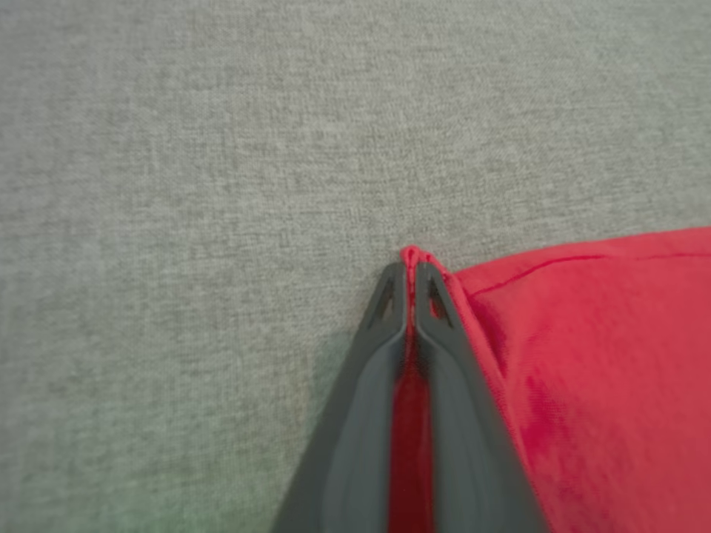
pixel (545, 360) distance from viewpoint:
8.1 cm
camera depth of pixel (178, 462):
7.7 cm
pixel (95, 446) camera distance:
7.8 cm
